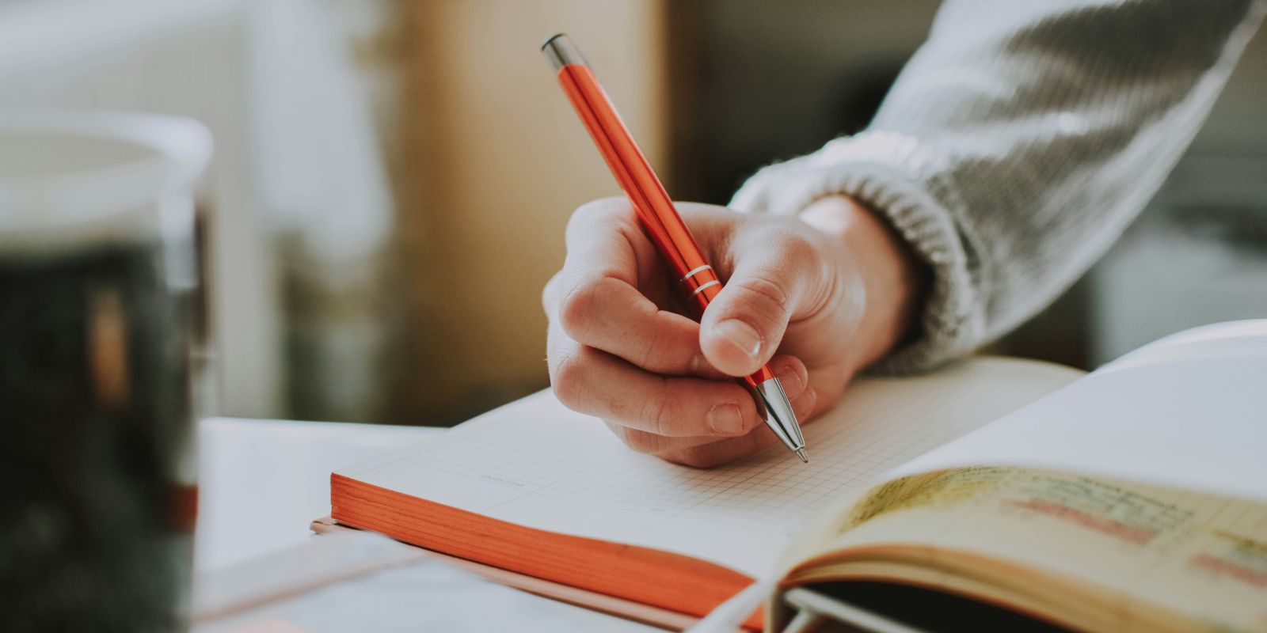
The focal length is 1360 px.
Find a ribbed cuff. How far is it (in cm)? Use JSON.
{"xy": [906, 210], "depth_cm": 40.5}
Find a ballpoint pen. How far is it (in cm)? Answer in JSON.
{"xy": [659, 219], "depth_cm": 32.9}
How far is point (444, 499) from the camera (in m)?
0.294
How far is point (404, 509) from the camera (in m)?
0.298
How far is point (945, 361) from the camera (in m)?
0.416
